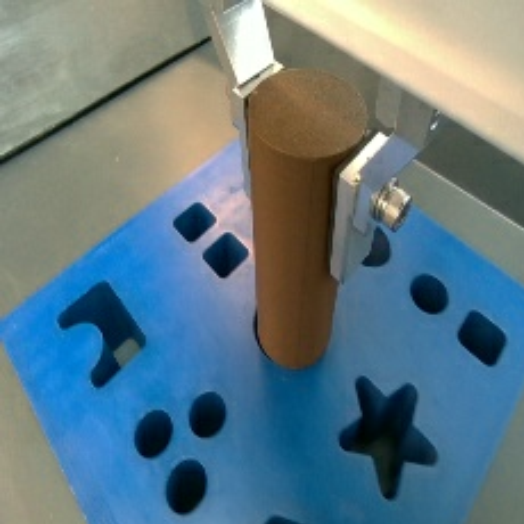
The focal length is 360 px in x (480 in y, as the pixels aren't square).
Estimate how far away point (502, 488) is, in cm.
20.4
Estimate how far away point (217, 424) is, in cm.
19.3
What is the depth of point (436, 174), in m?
0.335
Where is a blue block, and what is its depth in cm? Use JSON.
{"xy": [187, 454], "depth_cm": 16.5}
